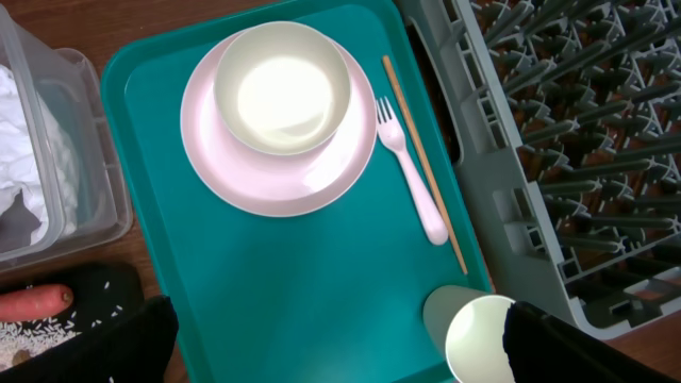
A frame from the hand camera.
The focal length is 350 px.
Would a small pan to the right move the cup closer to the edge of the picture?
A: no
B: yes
A
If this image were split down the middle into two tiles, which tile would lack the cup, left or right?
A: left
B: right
A
